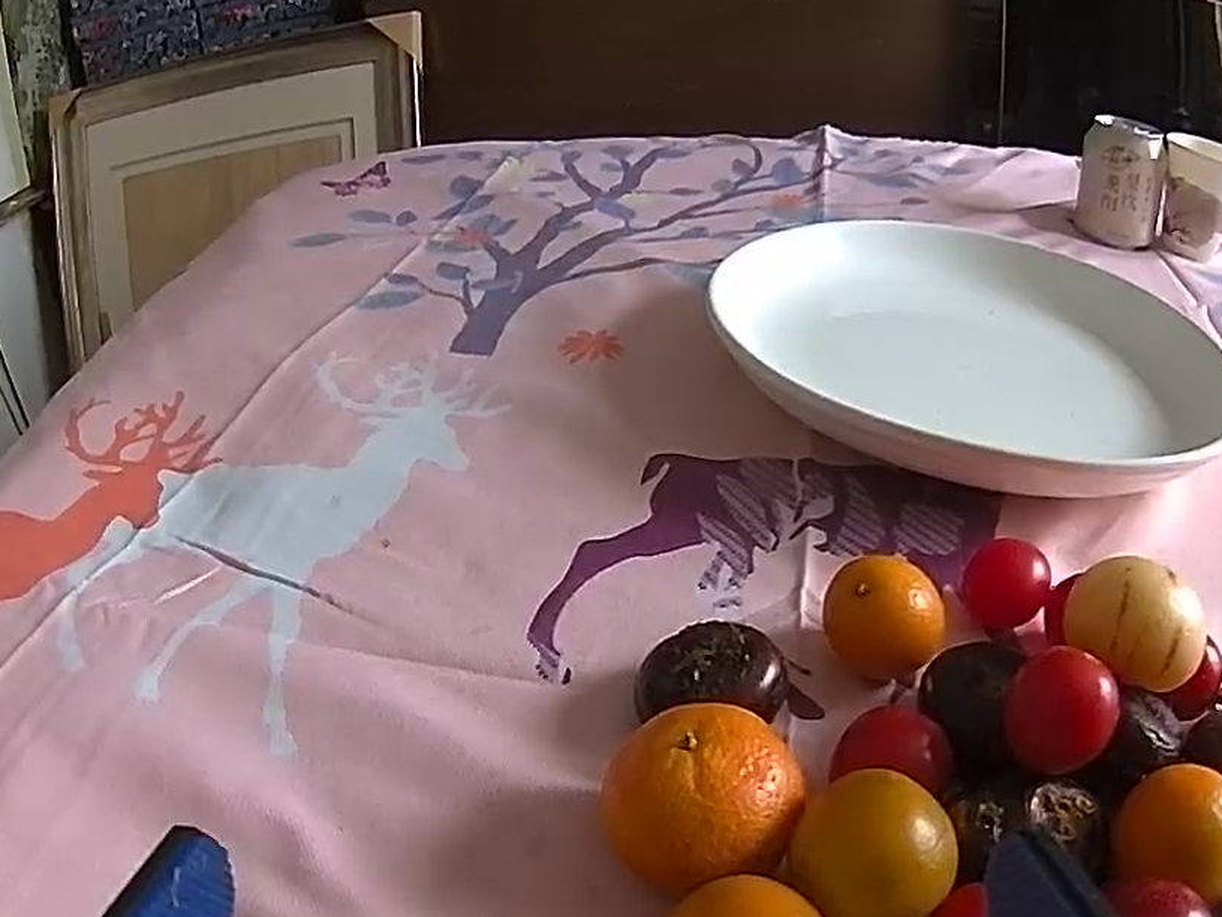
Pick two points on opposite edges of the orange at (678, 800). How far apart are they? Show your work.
True size ≈ 4.6 cm
Edges: (604, 821), (799, 767)
Size in pixels = √((799 - 604)² + (821 - 767)²) = 202 px
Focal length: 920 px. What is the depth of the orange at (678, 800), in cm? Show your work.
Distance from the camera = focal length · true size / size in pixels = 920 · 4.6 / 202 = 21.0 cm
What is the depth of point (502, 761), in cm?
25.1
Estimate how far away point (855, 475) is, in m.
0.351
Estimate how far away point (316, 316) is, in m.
0.487
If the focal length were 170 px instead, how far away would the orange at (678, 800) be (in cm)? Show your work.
Distance from the camera = focal length · true size / size in pixels = 170 · 4.6 / 202 = 3.9 cm
